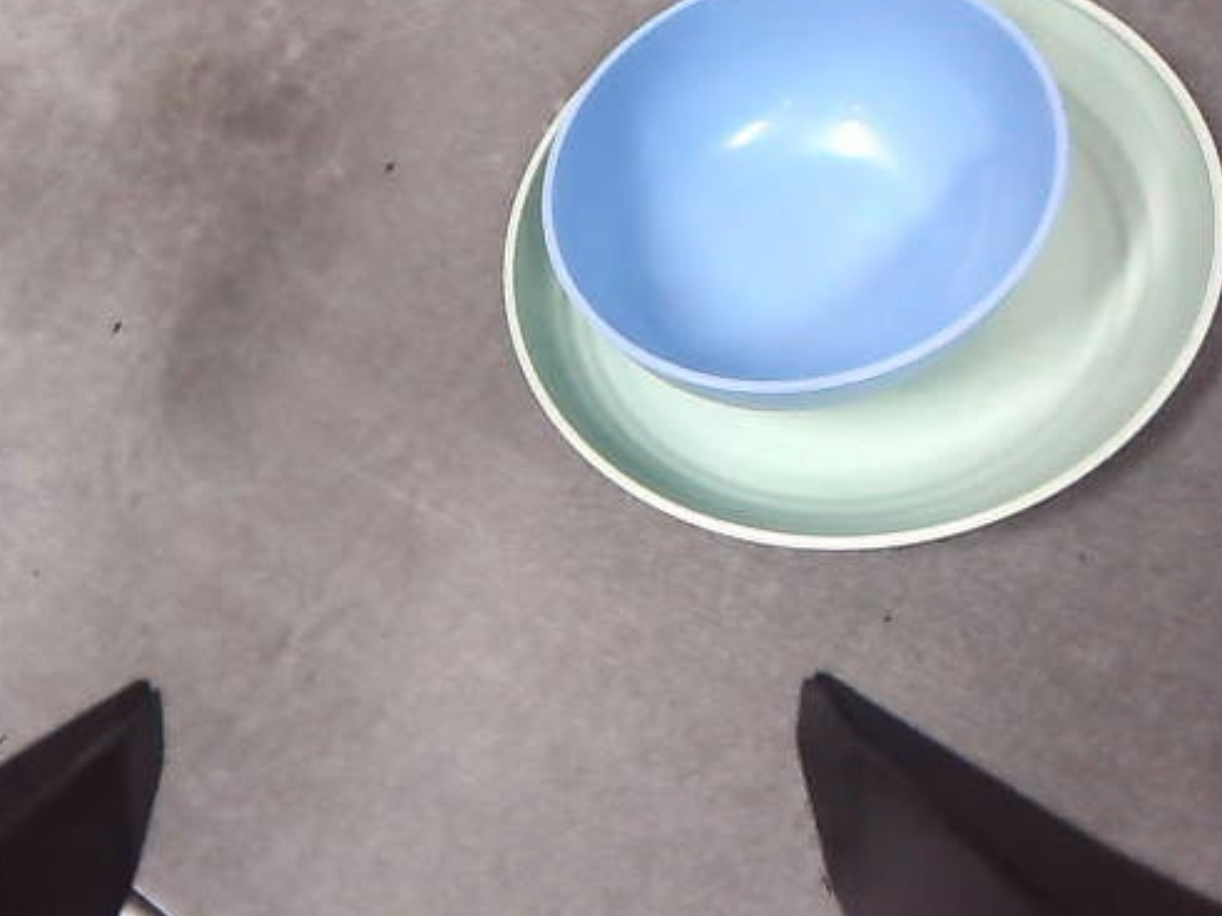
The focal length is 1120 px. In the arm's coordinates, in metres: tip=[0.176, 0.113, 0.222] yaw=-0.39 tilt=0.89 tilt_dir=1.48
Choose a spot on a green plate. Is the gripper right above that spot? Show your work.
Green plate: at (1058, 421)
Where the gripper would land: (748, 891)
Gap right in the picture ~ 0.096 m
Gap up in the picture ~ 0.116 m
Picture right, in the arm's axes = (cos(yaw), sin(yaw)) = (cos(-0.39), sin(-0.39)) = (0.925, -0.380)
Picture up, in the arm's axes = (-sin(yaw), cos(yaw)) = (0.380, 0.925)
Move = gap right * picture right + gap up * picture up = 0.096 * (0.925, -0.380) + 0.116 * (0.380, 0.925) = (0.133, 0.071) m
New position = tip + move = (0.176, 0.113) + (0.133, 0.071) = (0.309, 0.184) m
Length of the move = sqrt(0.133**2 + 0.071**2) = 0.151 m
Lined up (within 0.02 m)? 0.151 >= 0.02, so no
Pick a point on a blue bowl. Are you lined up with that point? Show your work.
Blue bowl: at (805, 172)
Where the gripper would land: (748, 891)
Gap right in the picture ~ 0.043 m
Gap up in the picture ~ 0.217 m
Picture right, in the arm's axes = (cos(yaw), sin(yaw)) = (cos(-0.39), sin(-0.39)) = (0.925, -0.380)
Picture up, in the arm's axes = (-sin(yaw), cos(yaw)) = (0.380, 0.925)
Move = gap right * picture right + gap up * picture up = 0.043 * (0.925, -0.380) + 0.217 * (0.380, 0.925) = (0.122, 0.184) m
New position = tip + move = (0.176, 0.113) + (0.122, 0.184) = (0.298, 0.297) m
Length of the move = sqrt(0.122**2 + 0.184**2) = 0.221 m
Lined up (within 0.02 m)? 0.221 >= 0.02, so no
